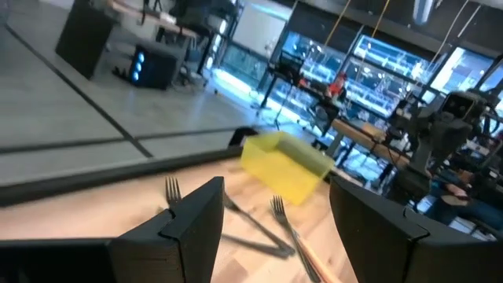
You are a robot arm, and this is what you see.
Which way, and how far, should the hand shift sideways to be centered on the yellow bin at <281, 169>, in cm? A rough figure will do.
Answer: 5 centimetres right
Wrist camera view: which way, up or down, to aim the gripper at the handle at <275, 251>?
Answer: Down
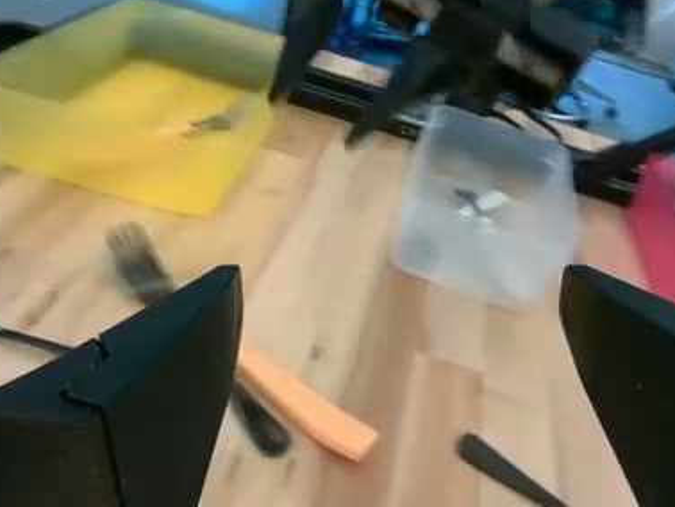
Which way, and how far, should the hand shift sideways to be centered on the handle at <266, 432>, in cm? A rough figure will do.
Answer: 5 centimetres left
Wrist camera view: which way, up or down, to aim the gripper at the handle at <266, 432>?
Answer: Down
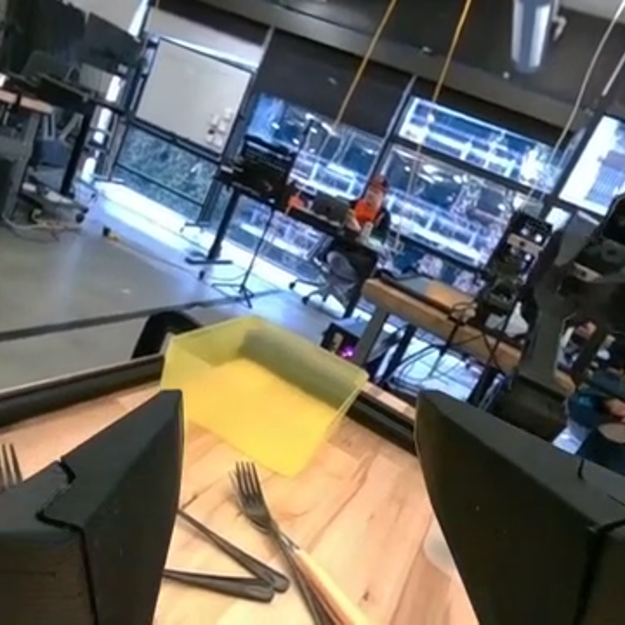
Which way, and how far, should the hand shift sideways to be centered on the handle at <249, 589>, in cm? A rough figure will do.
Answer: 1 centimetre left
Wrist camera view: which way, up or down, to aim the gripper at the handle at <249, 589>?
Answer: Down
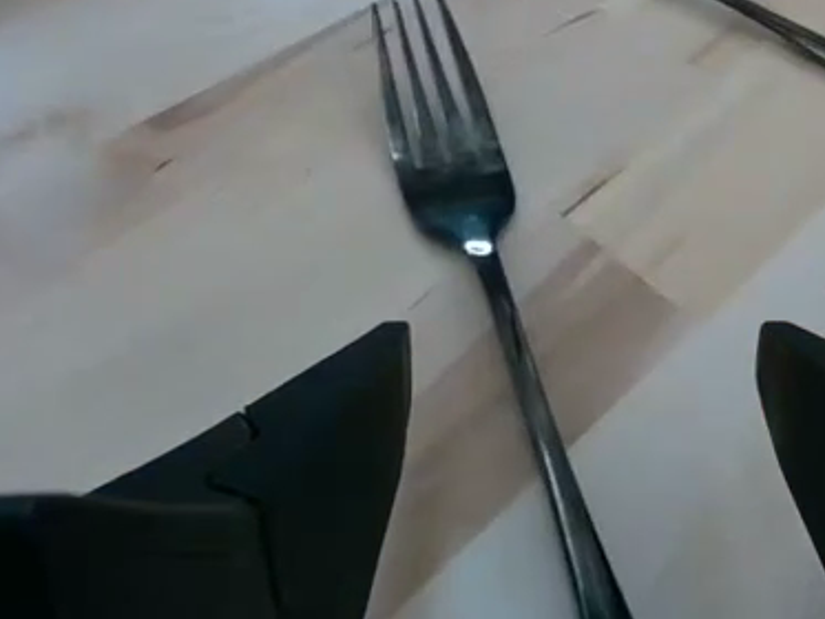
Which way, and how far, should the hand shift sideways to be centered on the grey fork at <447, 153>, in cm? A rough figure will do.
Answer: 3 centimetres left
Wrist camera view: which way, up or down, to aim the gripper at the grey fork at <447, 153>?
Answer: Up
